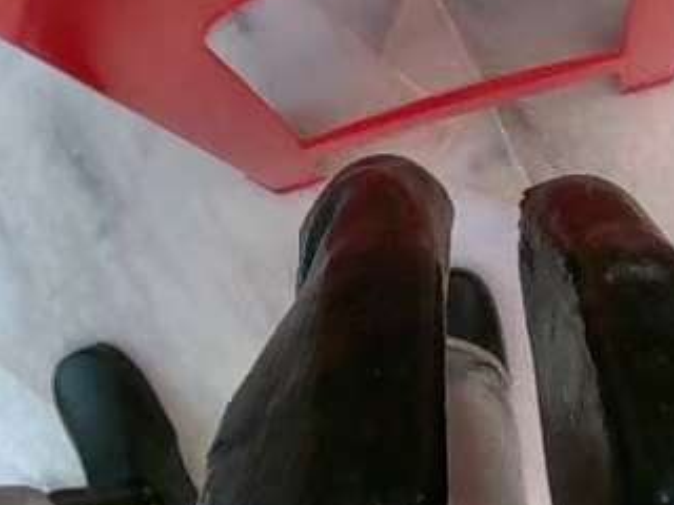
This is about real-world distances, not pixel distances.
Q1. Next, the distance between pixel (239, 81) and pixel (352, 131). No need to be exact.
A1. I get 197 mm.

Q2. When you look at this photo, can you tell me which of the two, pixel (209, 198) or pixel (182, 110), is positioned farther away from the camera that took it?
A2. Pixel (209, 198) is more distant.

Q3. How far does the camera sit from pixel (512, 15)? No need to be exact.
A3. 600 mm or so.

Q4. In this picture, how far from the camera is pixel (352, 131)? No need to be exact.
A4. Around 537 mm.

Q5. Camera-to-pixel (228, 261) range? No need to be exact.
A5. Roughly 650 mm.

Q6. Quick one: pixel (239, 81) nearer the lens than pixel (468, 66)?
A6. yes

